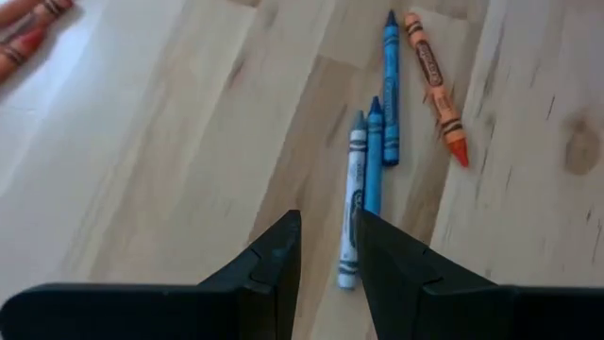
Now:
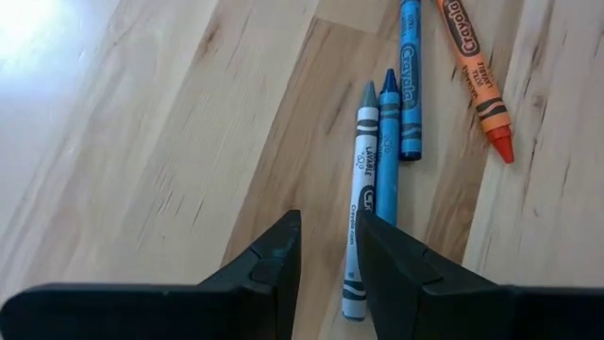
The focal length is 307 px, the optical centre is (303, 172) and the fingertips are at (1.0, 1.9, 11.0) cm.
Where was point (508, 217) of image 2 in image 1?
[465, 209]
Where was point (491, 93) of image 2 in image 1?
[451, 115]
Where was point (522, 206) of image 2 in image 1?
[476, 200]
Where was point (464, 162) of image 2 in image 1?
[432, 166]
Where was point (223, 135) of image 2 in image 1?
[247, 148]
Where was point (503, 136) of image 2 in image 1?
[461, 147]
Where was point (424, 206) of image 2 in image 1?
[401, 200]
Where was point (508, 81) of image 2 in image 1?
[466, 105]
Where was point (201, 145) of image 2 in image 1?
[230, 156]
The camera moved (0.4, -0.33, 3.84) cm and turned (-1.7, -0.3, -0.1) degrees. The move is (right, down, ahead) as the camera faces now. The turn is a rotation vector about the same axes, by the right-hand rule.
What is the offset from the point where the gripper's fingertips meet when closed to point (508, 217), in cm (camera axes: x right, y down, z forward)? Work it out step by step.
In image 1: (465, 209)
Lens distortion: small
Corrected for the turn = (465, 209) rotated by (1.7, 0.3, 0.1) degrees = (466, 200)
Parallax in x = 466 - 508 = -42 px
Pixels from centre = 466 - 303 = 163 px
Depth = (focal length * move right - pixels from centre * move ahead) / parallax = (307 * 0.4 - 163 * 3.84) / (-42) = (122.8 - 625.92) / (-42) = -503.12 / (-42) = 12.0 cm
Right of the camera = (x - centre x) * depth / focal length = (508 - 303) * 12.0 / 307 = 8.0 cm
Down from the camera = (y - centre y) * depth / focal length = (217 - 172) * 12.0 / 307 = 1.8 cm
From the fingertips = (right, down, depth) - fingertips = (8.0, 1.8, 12.0) - (1.0, 1.9, 11.0) = (7.0, -0.1, 1.0) cm
Would closing now pinch that exact spot? no
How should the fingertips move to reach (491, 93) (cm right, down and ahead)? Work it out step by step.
In image 1: (451, 115)
Lens distortion: small
Corrected for the turn = (451, 115) rotated by (1.7, 0.3, 0.1) degrees = (454, 106)
Parallax in x = 454 - 491 = -37 px
Pixels from centre = 454 - 303 = 151 px
Depth = (focal length * move right - pixels from centre * move ahead) / parallax = (307 * 0.4 - 151 * 3.84) / (-37) = (122.8 - 579.84) / (-37) = -457.04 / (-37) = 12.4 cm
Right of the camera = (x - centre x) * depth / focal length = (491 - 303) * 12.4 / 307 = 7.6 cm
Down from the camera = (y - centre y) * depth / focal length = (93 - 172) * 12.4 / 307 = -3.2 cm
From the fingertips = (right, down, depth) - fingertips = (7.6, -3.2, 12.4) - (1.0, 1.9, 11.0) = (6.6, -5.1, 1.4) cm
Would closing now pinch that exact spot? no
